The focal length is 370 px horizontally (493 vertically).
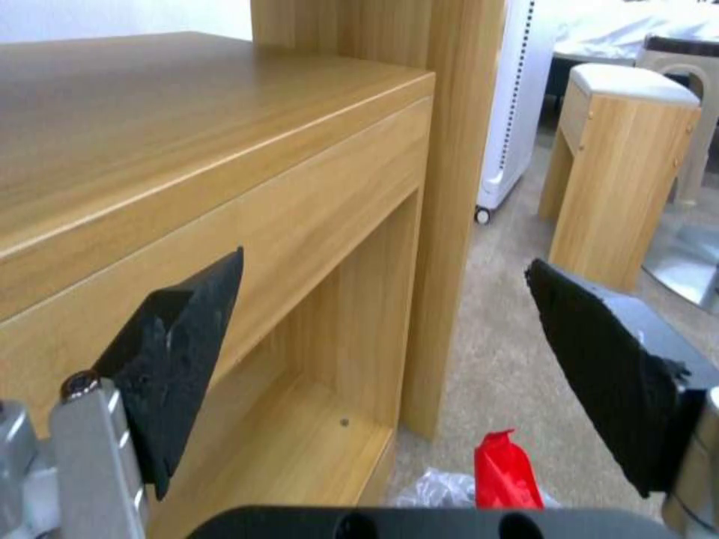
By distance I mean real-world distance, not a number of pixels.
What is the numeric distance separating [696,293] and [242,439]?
1275 millimetres

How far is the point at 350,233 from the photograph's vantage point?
0.346 metres

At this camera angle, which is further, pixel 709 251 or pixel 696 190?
pixel 696 190

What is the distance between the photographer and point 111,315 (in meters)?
0.171

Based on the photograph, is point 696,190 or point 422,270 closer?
point 422,270

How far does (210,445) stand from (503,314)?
2.541ft

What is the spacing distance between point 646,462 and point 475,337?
888 millimetres

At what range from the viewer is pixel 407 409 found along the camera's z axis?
0.703 m

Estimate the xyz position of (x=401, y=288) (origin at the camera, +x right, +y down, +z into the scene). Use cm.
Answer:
(6.2, 1.7, 52.2)

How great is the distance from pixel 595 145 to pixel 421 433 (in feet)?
2.542

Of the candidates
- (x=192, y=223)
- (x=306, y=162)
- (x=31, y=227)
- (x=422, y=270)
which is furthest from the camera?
(x=422, y=270)

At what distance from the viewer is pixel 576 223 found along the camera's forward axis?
3.556 ft

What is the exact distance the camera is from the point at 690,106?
886mm

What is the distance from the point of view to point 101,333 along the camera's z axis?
0.551 ft

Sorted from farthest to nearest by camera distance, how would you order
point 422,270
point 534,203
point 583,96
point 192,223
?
point 534,203 → point 583,96 → point 422,270 → point 192,223

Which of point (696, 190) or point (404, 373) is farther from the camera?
point (696, 190)

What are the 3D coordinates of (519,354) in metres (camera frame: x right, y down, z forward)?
(0.394, 0.150, 0.886)

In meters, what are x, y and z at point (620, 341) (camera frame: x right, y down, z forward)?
(0.063, 0.012, 0.086)

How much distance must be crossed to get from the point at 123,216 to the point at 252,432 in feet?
1.479

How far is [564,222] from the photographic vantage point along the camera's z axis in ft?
3.606

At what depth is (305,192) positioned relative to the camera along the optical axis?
0.279 m

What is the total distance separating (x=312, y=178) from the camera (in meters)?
0.285

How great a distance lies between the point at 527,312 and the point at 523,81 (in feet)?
1.871
